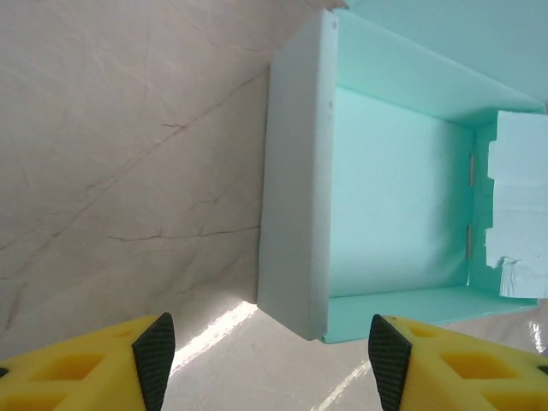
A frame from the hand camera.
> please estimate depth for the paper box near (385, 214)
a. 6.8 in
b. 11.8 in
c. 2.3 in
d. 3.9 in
a.
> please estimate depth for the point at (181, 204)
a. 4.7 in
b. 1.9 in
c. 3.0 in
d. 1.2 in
a.
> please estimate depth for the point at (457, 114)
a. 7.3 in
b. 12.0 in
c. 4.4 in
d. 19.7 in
a.
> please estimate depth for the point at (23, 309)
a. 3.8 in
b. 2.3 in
a.
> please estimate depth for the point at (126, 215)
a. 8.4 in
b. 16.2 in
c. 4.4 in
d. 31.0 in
c.
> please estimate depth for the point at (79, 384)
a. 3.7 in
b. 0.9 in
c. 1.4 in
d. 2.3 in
d.
